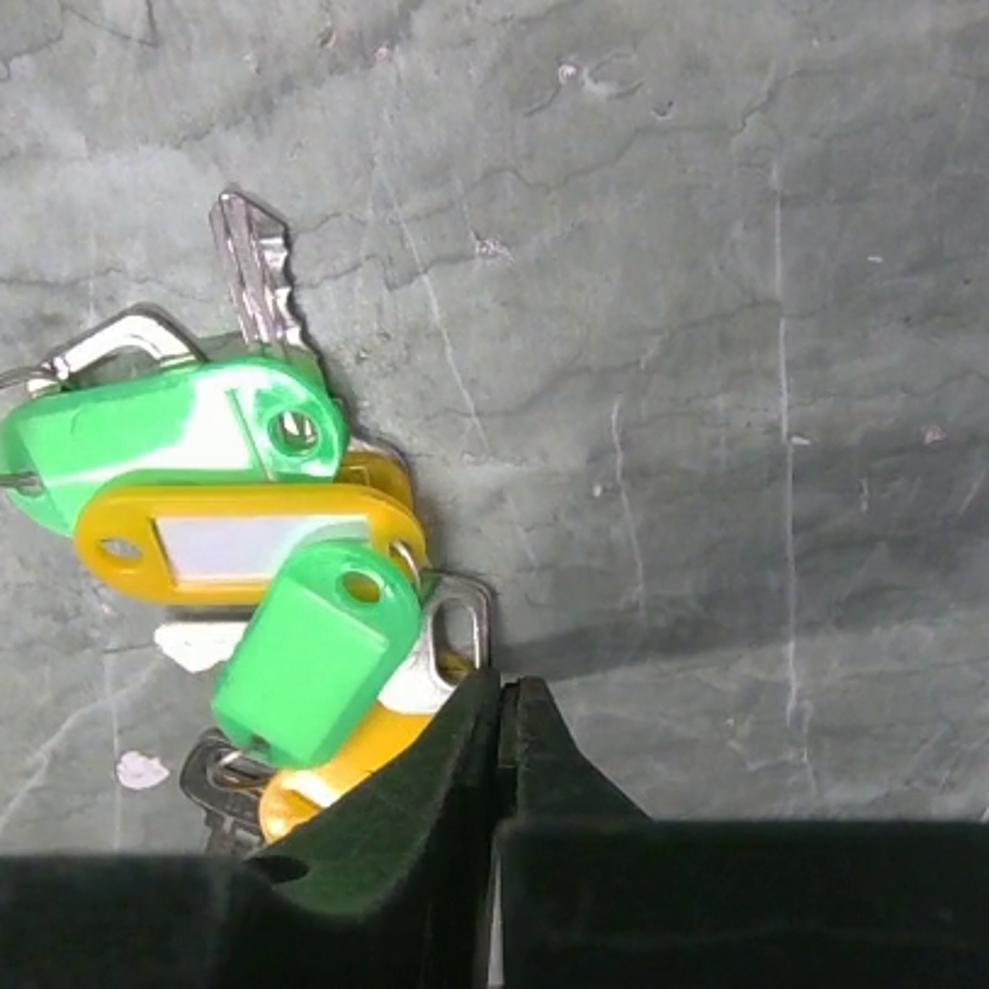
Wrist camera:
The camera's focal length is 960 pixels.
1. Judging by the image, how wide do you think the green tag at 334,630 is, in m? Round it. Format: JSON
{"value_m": 0.02}
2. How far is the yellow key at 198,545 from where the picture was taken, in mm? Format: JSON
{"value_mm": 134}
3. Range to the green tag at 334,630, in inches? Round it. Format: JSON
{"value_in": 6}
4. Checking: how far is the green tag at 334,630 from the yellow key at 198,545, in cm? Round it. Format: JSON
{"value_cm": 2}
